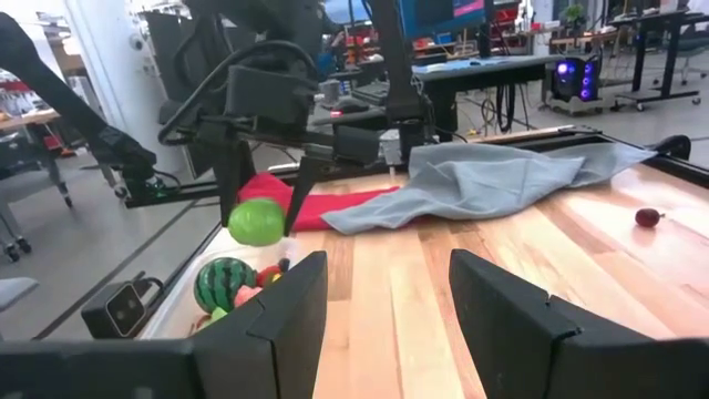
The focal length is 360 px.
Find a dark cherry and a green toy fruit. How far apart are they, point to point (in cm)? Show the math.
Dark cherry: pixel (648, 216), depth ≈ 42.3 cm
Green toy fruit: pixel (257, 217), depth ≈ 29.9 cm
Gap across the image ≈ 42.9 cm
Depth gap = 42.3 − 29.9 = 12.4 cm
Distance = √(gap across the image² + depth gap²) = √(42.9² + 12.4²) = 44.7 cm
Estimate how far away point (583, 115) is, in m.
4.23
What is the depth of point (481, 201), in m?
0.52
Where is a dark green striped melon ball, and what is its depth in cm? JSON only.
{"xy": [227, 273], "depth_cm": 35.7}
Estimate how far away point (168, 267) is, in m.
0.55
